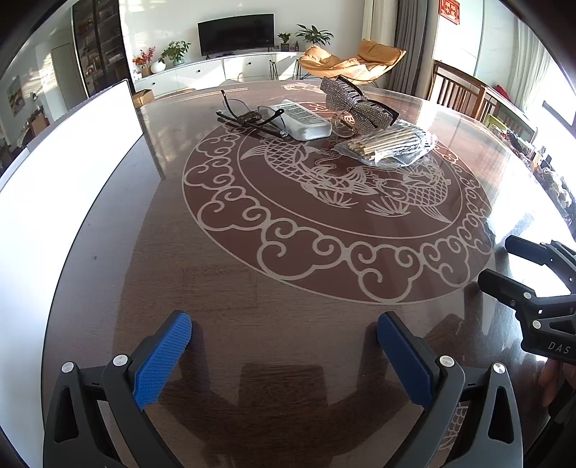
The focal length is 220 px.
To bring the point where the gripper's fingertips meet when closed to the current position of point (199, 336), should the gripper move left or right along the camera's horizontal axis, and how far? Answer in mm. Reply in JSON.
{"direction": "left", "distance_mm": 46}

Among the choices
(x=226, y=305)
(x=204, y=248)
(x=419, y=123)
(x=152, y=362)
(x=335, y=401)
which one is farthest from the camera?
(x=419, y=123)

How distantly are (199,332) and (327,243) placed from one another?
0.098 m

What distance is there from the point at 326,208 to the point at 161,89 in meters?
3.051

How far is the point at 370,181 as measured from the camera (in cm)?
18.7

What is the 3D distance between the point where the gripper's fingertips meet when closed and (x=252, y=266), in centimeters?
3.1

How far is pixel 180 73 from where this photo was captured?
181.5 cm

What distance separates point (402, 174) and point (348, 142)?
0.069 metres

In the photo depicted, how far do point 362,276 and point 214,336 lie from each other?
0.315 feet

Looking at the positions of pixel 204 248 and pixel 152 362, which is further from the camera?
pixel 204 248

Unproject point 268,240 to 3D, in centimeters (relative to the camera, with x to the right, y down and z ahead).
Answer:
(-0.9, -0.6, 14.9)

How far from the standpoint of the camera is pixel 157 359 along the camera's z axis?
73 mm

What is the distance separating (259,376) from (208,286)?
0.203ft

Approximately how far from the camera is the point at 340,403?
0.301 feet

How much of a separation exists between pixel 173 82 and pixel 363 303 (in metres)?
3.050

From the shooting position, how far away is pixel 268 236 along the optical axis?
0.496 feet

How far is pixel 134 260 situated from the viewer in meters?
0.139

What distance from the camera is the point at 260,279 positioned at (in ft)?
0.436

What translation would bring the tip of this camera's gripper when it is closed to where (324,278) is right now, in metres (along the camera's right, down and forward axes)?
(0.026, -0.017, 0.003)

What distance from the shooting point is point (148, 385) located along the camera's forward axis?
0.202ft

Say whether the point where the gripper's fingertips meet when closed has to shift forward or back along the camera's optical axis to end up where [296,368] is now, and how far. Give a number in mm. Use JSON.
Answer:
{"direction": "back", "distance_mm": 27}

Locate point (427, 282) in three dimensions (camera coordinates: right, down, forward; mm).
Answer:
(101, 23, 129)

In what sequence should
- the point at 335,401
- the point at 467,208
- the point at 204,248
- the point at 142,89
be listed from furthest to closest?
1. the point at 142,89
2. the point at 467,208
3. the point at 204,248
4. the point at 335,401

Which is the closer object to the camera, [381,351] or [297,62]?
[381,351]

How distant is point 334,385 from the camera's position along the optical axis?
98 mm

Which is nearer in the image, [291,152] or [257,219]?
[257,219]

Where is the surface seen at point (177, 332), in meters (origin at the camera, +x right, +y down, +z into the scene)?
(-0.051, 0.041, 0.094)
